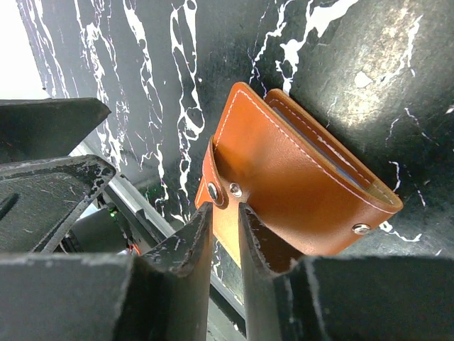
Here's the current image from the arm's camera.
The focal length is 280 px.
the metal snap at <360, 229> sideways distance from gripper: right by 5.2 cm
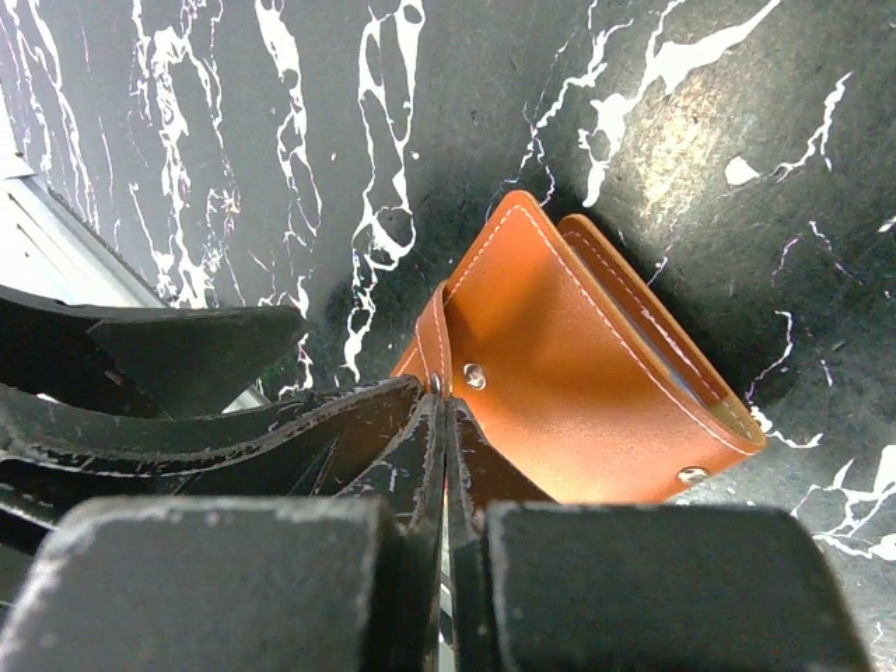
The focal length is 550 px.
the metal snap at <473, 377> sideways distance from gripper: right by 0.8 cm
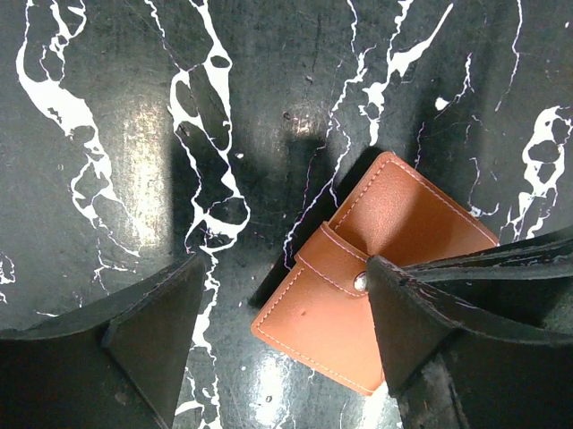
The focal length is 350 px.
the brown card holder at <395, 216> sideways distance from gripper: right by 4.9 cm
